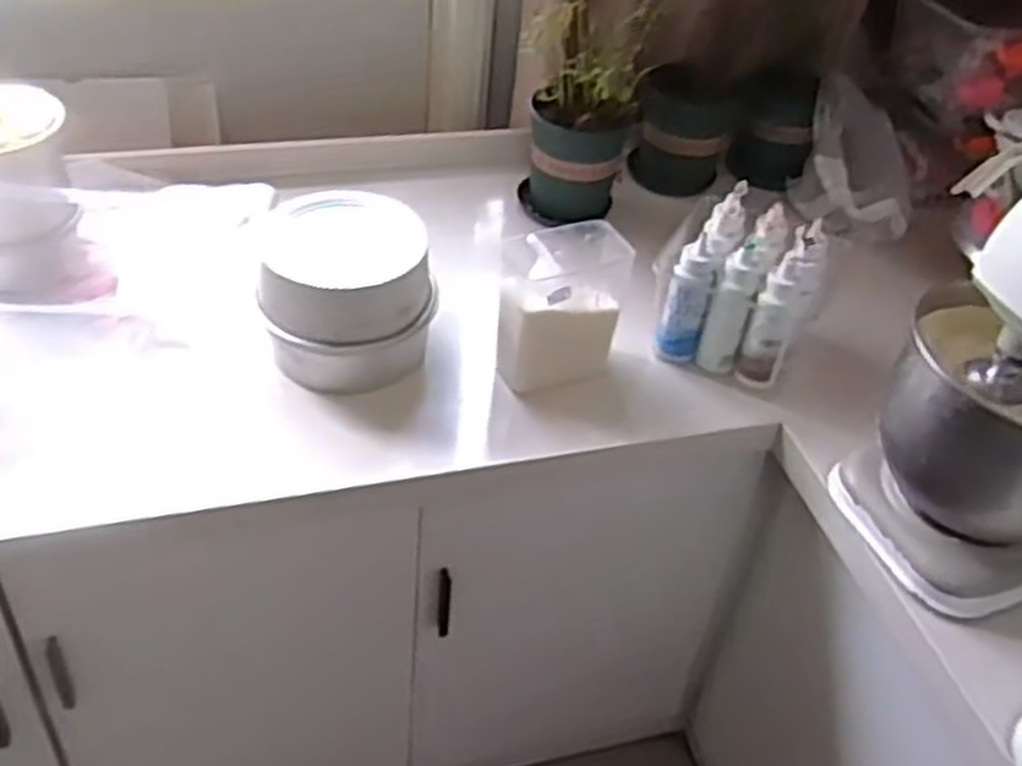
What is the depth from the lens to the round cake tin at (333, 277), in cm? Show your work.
Edge pixels: (258, 269), (430, 271)
Real size across the view ~ 20.0 cm
Size in the image = sqrt((430 - 258)**2 + (271 - 269)**2) = 172 px
Focal length ~ 970 px
Depth = focal length * real size / size in the image = 970 * 20.0 / 172 = 112.8 cm
